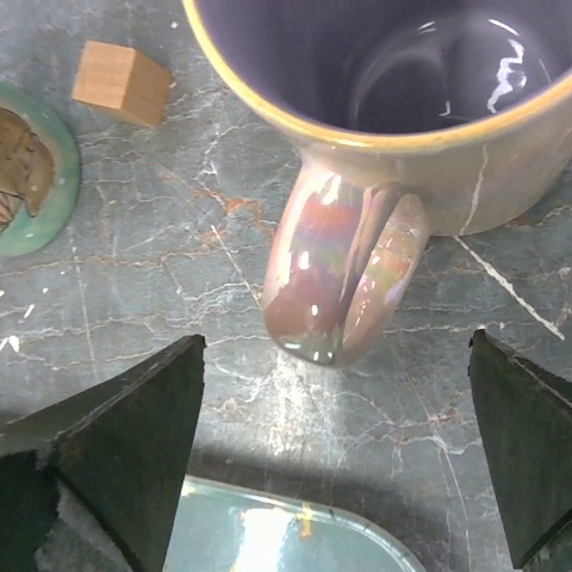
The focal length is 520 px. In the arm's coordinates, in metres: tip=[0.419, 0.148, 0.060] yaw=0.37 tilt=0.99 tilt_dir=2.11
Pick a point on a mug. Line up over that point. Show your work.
Mug: at (434, 98)
Spot straight below the gripper: (336, 345)
Error right in the picture ≈ 0.027 m
Error up in the picture ≈ 0.091 m
Picture right, in the arm's axes = (cos(yaw), sin(yaw)) = (cos(0.37), sin(0.37)) = (0.932, 0.362)
Picture up, in the arm's axes = (-sin(yaw), cos(yaw)) = (-0.362, 0.932)
Move = error right · picture right + error up · picture up = 0.027 · (0.932, 0.362) + 0.091 · (-0.362, 0.932) = (-0.008, 0.095) m
Target = tip + move = (0.419, 0.148) + (-0.008, 0.095) = (0.411, 0.243) m
Distance to move = √((-0.008)² + 0.095²) = 0.095 m
Lined up before the move (within 0.02 m)? 0.095 ≥ 0.02, so no
